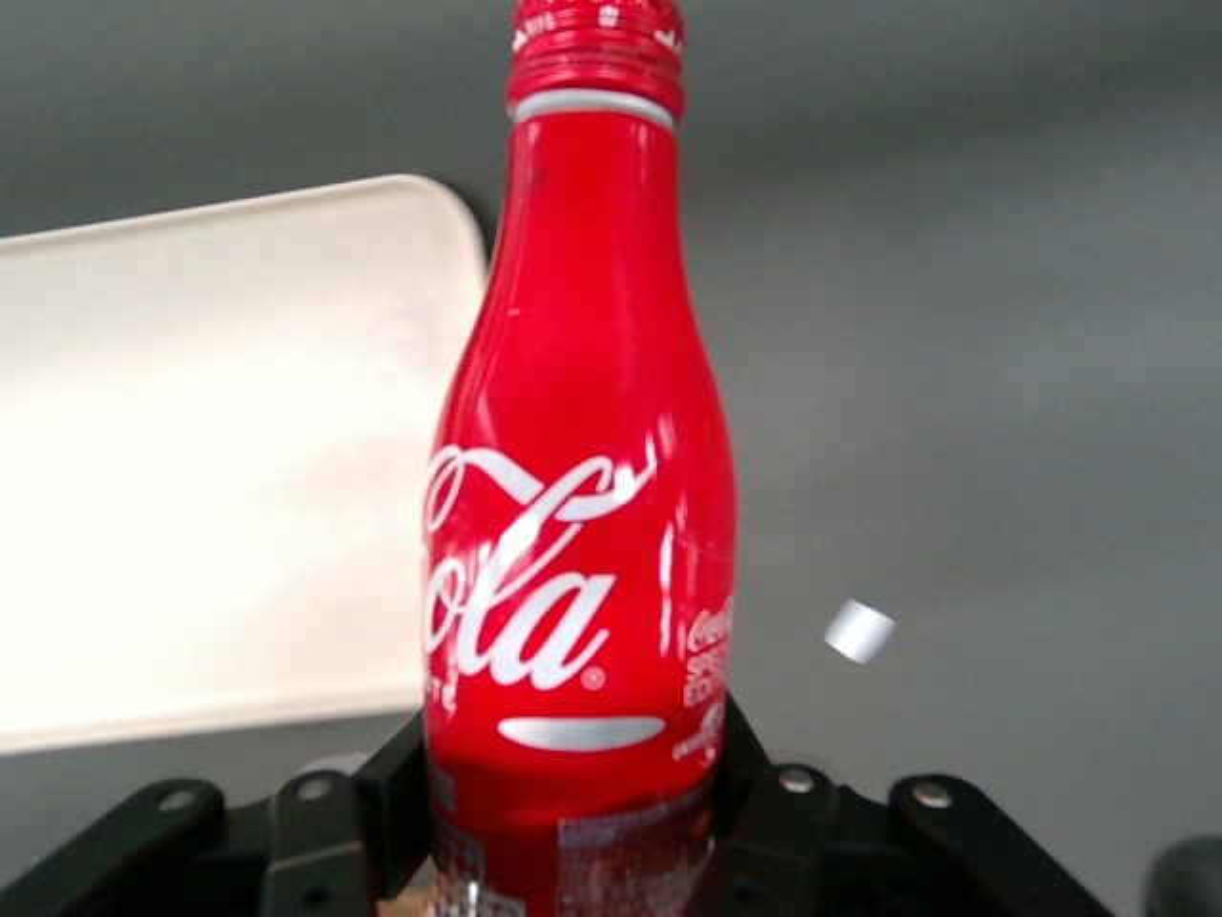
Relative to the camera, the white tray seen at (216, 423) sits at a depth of 15 in.
